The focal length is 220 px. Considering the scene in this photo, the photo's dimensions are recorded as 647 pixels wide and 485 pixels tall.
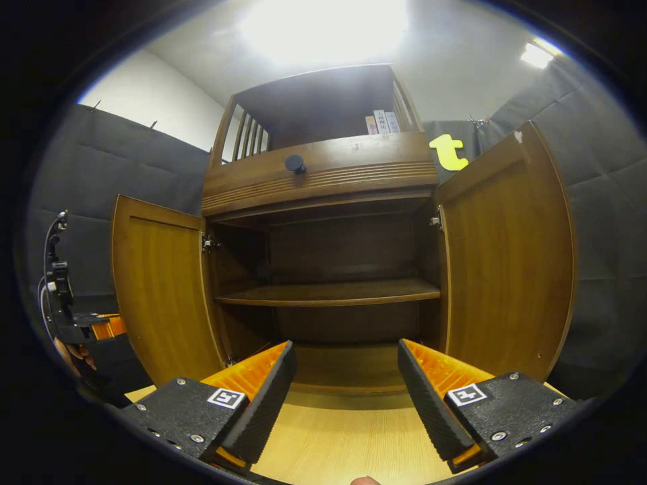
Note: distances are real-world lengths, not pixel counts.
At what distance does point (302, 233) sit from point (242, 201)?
388 mm

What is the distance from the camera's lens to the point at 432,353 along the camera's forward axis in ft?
0.341

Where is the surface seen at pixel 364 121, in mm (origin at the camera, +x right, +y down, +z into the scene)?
(156, -580, 766)

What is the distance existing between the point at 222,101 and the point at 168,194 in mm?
1423

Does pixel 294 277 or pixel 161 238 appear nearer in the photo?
pixel 161 238

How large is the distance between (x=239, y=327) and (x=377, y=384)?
45.7 cm

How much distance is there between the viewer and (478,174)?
22.2cm

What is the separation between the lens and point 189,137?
4.335ft

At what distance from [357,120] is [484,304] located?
0.876 meters

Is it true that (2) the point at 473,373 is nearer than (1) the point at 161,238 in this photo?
Yes

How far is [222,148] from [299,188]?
344 mm

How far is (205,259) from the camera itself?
49.9cm

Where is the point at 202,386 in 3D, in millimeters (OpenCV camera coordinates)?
(-59, 74, 67)

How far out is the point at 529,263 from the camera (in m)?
0.140

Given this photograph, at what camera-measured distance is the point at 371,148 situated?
0.415 meters

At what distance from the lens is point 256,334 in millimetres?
692

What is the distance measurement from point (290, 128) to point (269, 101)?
0.219 metres

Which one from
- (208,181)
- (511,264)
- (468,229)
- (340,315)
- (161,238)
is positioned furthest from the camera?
(340,315)

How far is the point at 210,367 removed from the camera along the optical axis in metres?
0.441

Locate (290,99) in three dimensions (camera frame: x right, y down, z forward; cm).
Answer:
(-14.5, -62.8, 65.9)

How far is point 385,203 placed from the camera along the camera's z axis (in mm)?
450

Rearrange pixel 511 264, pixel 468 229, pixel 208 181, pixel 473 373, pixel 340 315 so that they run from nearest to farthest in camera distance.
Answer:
1. pixel 473 373
2. pixel 511 264
3. pixel 468 229
4. pixel 208 181
5. pixel 340 315

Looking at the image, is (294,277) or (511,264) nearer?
(511,264)
